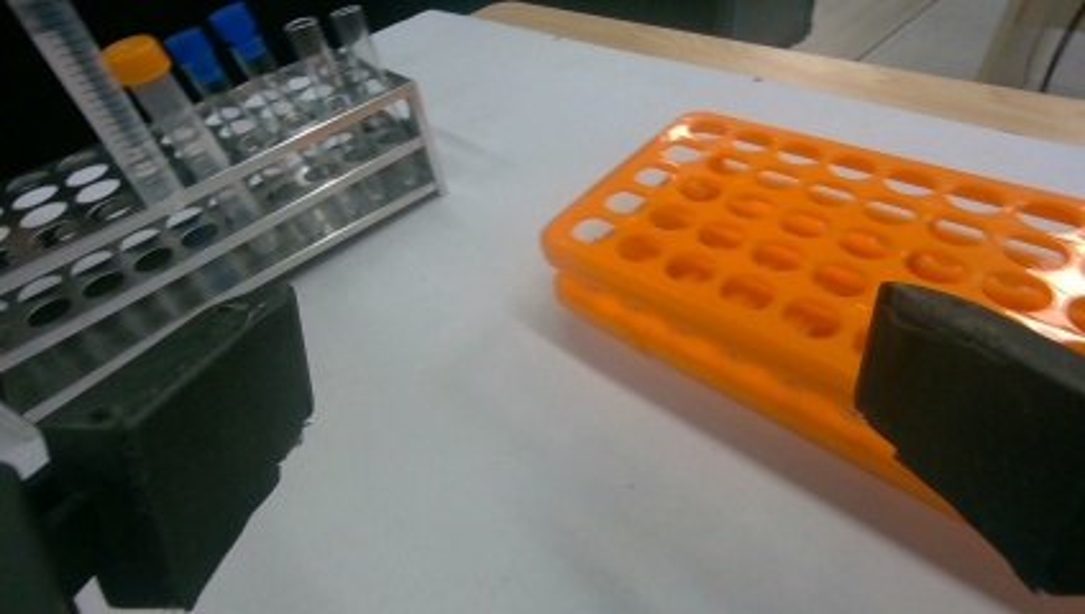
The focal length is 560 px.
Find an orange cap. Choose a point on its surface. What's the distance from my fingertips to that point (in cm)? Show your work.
Where the fingertips would meet: pixel (585, 339), depth ≈ 11.2 cm
Orange cap: pixel (136, 60), depth ≈ 21.9 cm
Ahead = object depth − fingertip depth = 21.9 − 11.2 = 10.7 cm
Right of the fingertips ≈ -16.9 cm
Down from the fingertips ≈ -10.4 cm
Straight-line distance = √(ahead² + right² + down²) = √(10.7² + (-16.9)² + (-10.4)²) = 22.5 cm
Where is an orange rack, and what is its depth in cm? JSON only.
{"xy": [725, 251], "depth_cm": 20.5}
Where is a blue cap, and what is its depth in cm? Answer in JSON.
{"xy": [190, 44], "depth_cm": 24.0}
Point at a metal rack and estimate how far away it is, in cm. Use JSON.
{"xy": [118, 264], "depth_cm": 26.7}
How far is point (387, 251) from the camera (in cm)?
31.6
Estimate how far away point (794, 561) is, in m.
0.17
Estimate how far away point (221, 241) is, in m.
0.27
